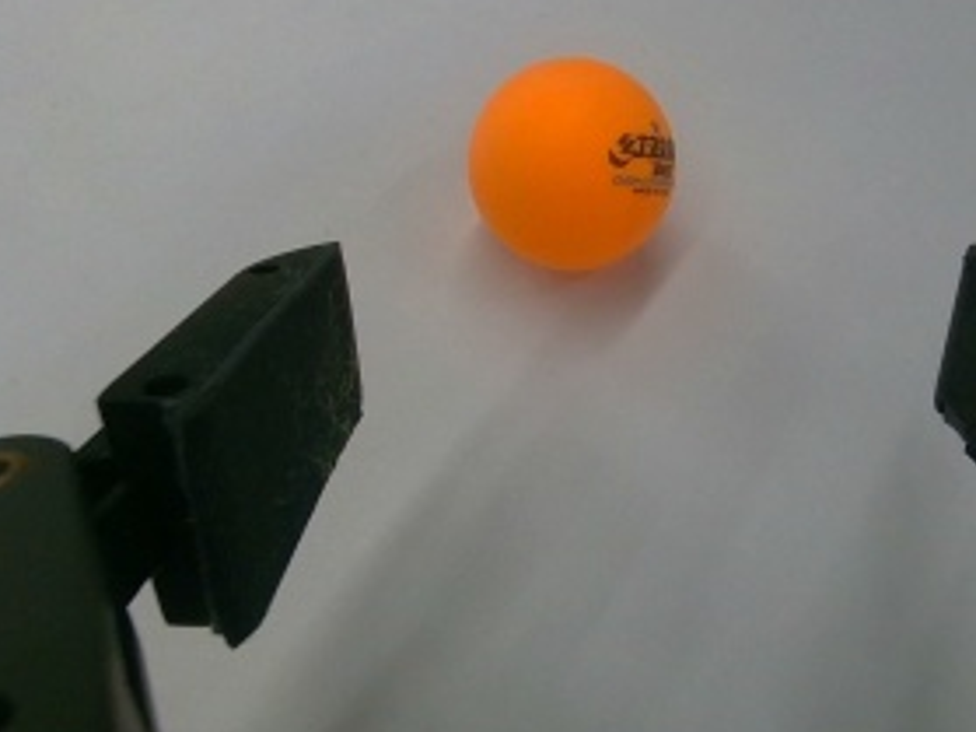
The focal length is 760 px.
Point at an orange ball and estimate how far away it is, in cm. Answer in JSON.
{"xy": [571, 138], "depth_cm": 12.8}
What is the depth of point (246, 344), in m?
0.076
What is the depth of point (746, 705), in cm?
12.4
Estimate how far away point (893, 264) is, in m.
0.170
